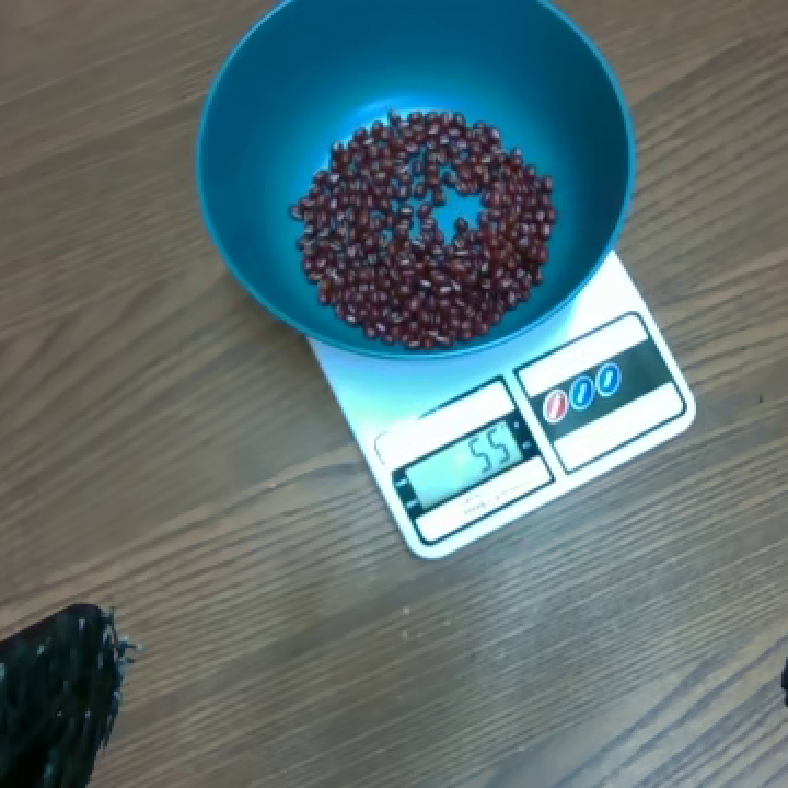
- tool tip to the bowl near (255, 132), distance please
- 26.7 centimeters from the fingertips.
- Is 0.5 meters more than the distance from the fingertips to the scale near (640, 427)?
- Yes.
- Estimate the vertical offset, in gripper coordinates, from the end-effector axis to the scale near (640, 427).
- Move 9.1 centimeters down.
